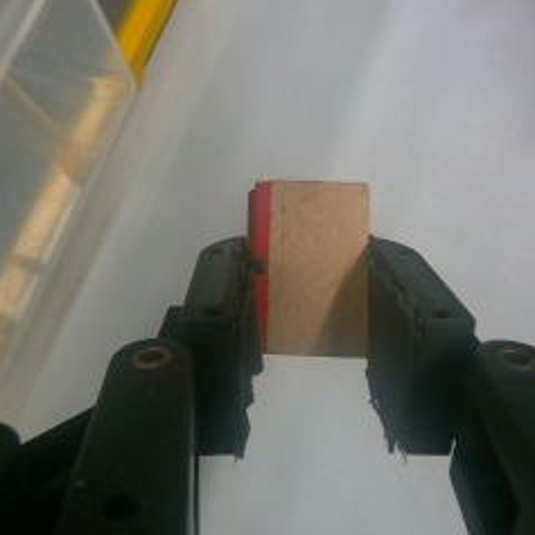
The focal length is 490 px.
Q1. Give an estimate of the overall length of the small wooden block.
A: 3.0 cm
B: 7.4 cm
C: 4.7 cm
A1. A

Q2. Could you tell me the width of the small wooden block?
A: 0.8 cm
B: 0.2 cm
C: 0.4 cm
D: 1.8 cm
A2. D

